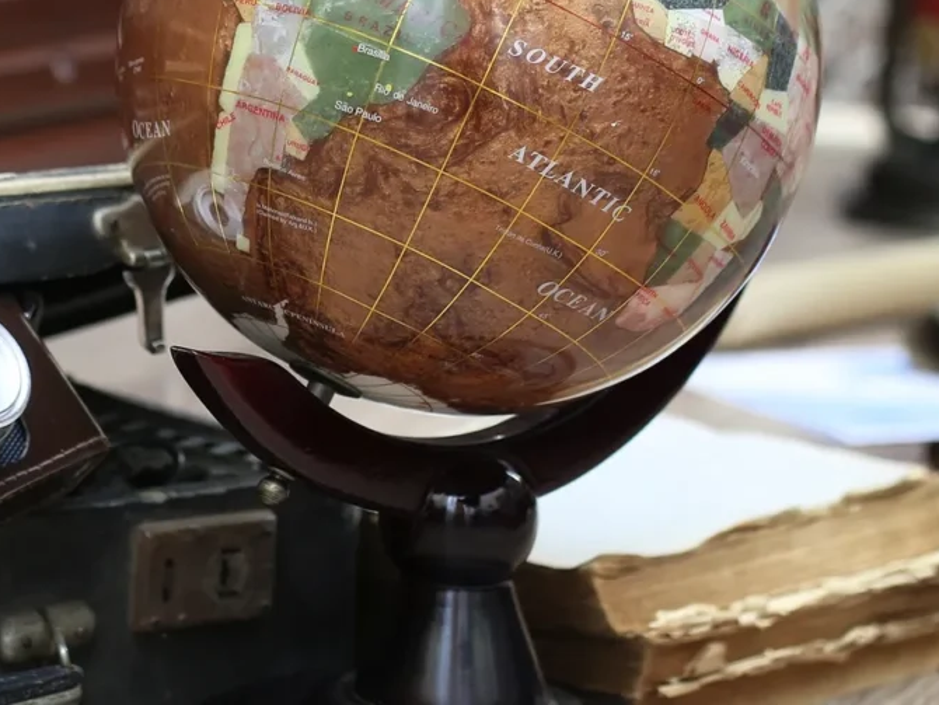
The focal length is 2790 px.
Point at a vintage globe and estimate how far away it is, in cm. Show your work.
Position in the image: (468, 70)
Edges: (124, 32), (813, 108)
Apparent size = sqrt((813 - 124)^2 + (108 - 32)^2) = 693 px
Real size ≈ 21.5 cm
Distance from the camera = focal length * real size / apparent size = 2790 * 21.5 / 693 = 86.6 cm
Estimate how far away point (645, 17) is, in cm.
85.1
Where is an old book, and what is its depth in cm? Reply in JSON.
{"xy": [750, 571], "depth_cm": 106.2}
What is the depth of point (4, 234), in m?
0.97
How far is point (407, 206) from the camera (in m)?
0.85
